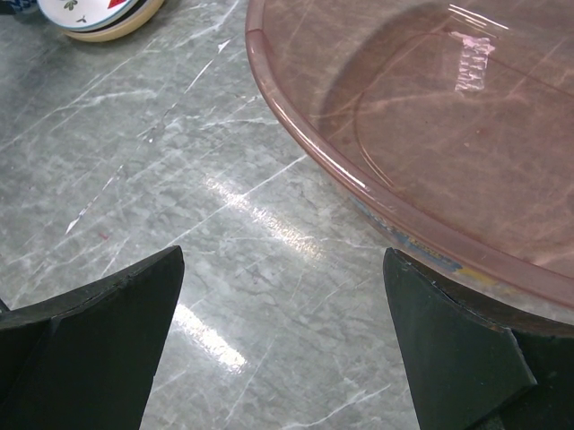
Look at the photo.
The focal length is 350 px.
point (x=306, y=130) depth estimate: 22.0 centimetres.
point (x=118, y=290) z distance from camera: 9.8 centimetres.
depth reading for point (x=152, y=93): 47.1 centimetres.
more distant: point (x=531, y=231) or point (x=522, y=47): Point (x=522, y=47).
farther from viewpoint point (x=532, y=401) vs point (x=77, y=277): Point (x=77, y=277).
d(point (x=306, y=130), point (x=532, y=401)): 18.4 centimetres.
